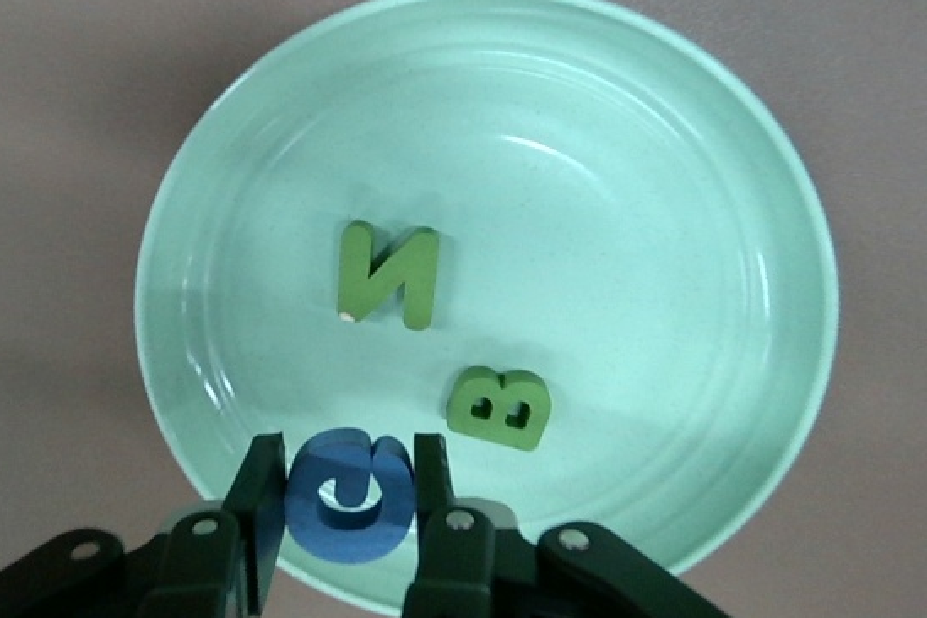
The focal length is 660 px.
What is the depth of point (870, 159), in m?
0.189
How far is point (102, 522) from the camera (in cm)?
24.3
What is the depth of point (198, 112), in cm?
20.0
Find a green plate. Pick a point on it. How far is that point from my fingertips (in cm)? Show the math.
Where the fingertips would meet: at (347, 468), depth ≈ 16.4 cm
Green plate: at (556, 110), depth ≈ 18.9 cm
Forward = object depth - fingertip depth = 18.9 - 16.4 = 2.5 cm
Right of the fingertips ≈ 5.9 cm
Down from the fingertips ≈ -9.4 cm
Total distance = √(forward² + right² + down²) = √(2.5² + 5.9² + (-9.4)²) = 11.4 cm
